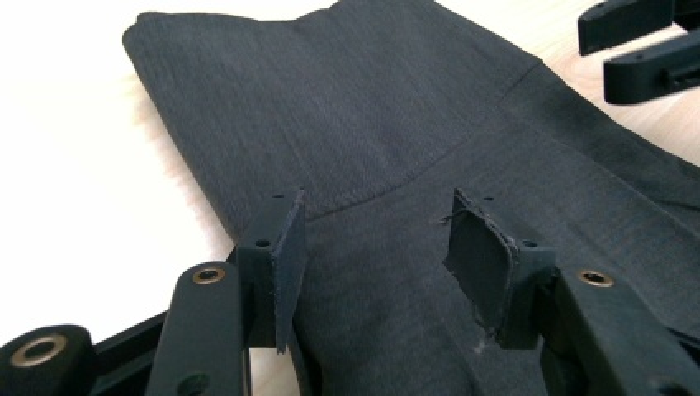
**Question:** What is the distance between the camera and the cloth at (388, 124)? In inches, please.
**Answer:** 7.8

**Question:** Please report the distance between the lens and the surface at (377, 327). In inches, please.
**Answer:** 5.0

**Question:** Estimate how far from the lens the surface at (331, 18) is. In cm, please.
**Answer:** 23.7

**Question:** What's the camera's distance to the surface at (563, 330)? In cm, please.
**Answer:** 6.7

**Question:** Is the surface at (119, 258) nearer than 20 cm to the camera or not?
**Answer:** yes

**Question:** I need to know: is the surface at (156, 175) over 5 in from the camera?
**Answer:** yes

